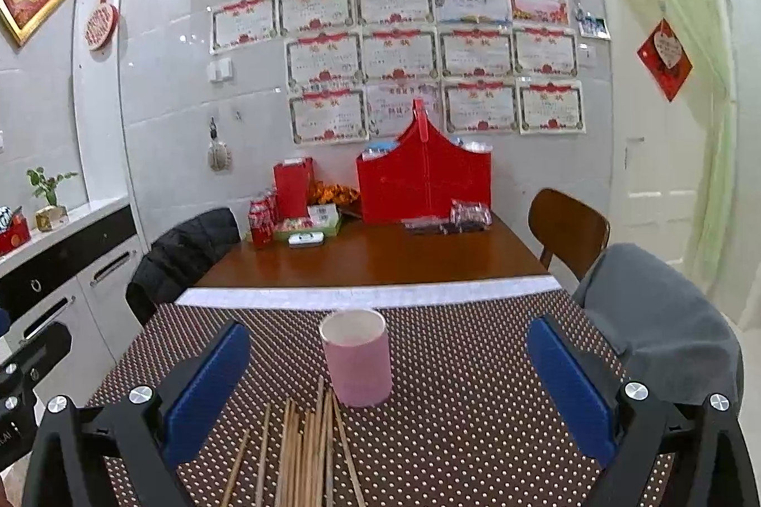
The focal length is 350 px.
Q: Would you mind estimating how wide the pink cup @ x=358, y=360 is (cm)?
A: 7.7 cm, roughly.
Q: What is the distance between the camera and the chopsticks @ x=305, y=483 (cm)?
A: The depth is 28.7 cm.
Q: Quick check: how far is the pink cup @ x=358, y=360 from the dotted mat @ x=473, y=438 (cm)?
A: 16.5 cm
